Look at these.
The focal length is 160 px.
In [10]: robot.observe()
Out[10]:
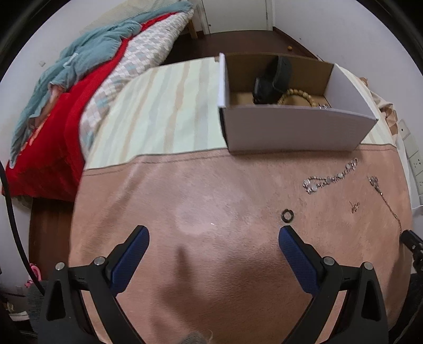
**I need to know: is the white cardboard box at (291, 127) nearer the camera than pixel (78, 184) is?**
Yep

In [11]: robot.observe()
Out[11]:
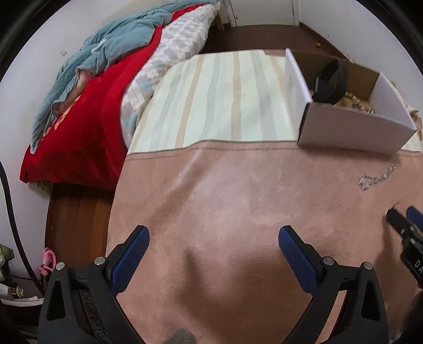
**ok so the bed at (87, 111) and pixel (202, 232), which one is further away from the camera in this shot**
The bed at (87, 111)

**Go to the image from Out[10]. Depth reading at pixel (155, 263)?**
15.1 cm

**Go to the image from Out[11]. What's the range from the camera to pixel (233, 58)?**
27.6 cm

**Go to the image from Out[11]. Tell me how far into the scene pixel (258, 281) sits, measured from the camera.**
13.4 cm

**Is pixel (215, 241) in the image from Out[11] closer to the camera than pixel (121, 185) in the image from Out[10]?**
Yep

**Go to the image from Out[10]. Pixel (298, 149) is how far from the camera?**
17.2 cm

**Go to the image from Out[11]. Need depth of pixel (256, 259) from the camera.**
14.3 cm

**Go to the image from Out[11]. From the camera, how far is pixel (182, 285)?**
15.0 cm

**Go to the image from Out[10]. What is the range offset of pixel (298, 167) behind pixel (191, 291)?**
3.2 cm

